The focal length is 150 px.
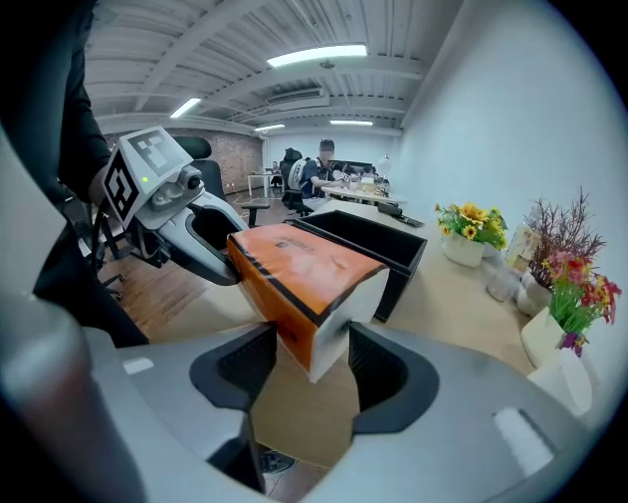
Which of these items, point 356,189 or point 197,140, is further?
point 356,189

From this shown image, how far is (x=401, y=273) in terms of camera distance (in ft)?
0.496

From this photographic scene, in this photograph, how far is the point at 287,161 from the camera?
2.111 metres

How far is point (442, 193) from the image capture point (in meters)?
1.355

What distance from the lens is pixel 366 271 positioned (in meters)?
0.106

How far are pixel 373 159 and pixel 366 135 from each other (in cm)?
83.8

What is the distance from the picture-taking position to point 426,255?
376 mm

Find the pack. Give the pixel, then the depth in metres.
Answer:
[302, 272], 0.102 metres

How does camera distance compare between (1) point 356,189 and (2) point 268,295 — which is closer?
(2) point 268,295

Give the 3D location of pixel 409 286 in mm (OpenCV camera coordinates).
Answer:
(188, 69, 262)

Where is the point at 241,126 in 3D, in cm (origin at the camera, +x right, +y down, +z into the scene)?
(-260.8, -445.0, 409.6)

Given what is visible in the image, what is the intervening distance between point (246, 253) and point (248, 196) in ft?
18.760

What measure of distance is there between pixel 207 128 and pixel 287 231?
5994 mm

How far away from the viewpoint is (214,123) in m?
3.329

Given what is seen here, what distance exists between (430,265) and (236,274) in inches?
16.79

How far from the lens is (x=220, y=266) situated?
0.463 feet

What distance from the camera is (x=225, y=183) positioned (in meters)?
4.719

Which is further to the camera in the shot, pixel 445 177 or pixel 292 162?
pixel 292 162
